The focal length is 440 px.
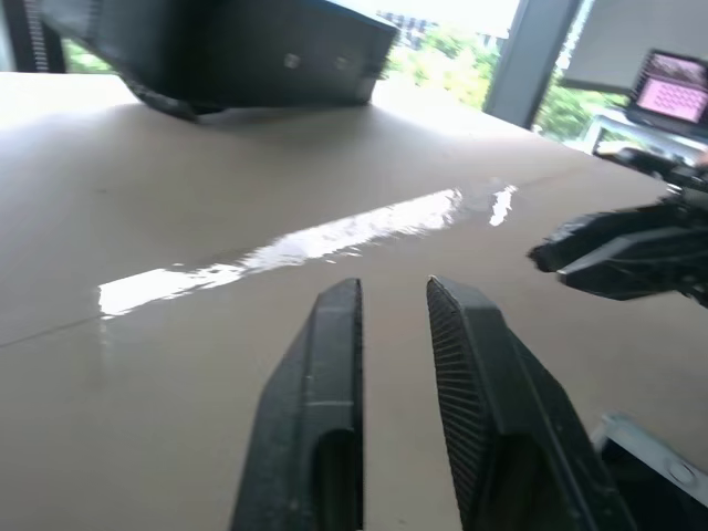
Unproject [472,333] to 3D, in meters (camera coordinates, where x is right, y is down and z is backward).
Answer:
(0.019, 0.011, -0.071)

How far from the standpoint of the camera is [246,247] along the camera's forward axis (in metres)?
0.254

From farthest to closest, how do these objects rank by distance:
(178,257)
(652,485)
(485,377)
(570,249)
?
(178,257) → (570,249) → (652,485) → (485,377)

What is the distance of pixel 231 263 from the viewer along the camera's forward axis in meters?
0.237

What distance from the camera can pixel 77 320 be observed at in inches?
7.18

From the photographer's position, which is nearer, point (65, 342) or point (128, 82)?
point (65, 342)

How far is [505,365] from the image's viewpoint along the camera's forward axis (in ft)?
0.216

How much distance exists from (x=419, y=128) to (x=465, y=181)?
0.189 metres

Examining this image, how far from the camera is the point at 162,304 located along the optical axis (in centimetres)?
19.9

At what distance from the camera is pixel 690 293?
0.178 metres

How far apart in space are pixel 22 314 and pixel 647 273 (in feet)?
0.837

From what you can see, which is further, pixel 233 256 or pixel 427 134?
pixel 427 134

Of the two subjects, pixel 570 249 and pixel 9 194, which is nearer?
pixel 570 249

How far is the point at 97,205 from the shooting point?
0.268m

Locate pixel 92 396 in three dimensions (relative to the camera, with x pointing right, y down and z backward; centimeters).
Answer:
(-9.3, 4.6, -15.3)

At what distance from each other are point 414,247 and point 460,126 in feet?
1.356

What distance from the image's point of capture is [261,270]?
0.775 feet

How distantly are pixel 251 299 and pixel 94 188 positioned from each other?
157 mm

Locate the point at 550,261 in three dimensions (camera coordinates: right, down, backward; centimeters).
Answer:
(8.6, -0.2, -19.3)

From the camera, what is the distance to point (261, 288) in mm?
222

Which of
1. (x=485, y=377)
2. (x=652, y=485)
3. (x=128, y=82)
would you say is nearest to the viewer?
(x=485, y=377)

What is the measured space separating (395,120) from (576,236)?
1.506 feet

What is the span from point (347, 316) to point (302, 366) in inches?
0.51
